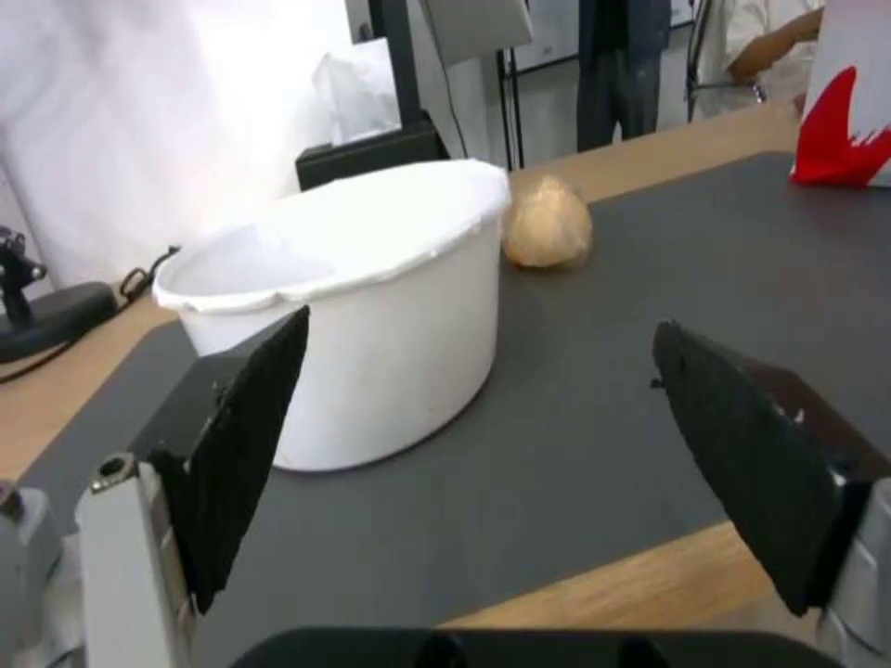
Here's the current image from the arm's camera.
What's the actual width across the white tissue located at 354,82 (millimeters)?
about 106 mm
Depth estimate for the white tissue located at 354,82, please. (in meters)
about 0.648 m
